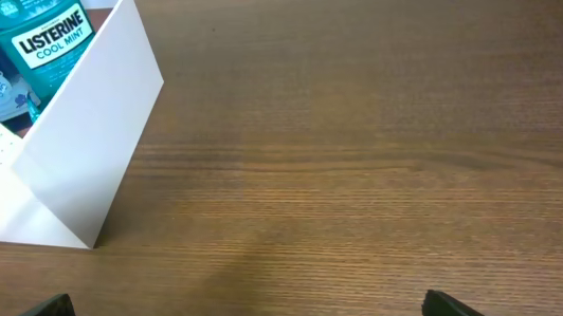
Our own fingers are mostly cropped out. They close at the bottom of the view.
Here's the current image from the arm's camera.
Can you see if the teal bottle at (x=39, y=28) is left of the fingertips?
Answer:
Yep
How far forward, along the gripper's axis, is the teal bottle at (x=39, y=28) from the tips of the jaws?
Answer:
0.20 m more.
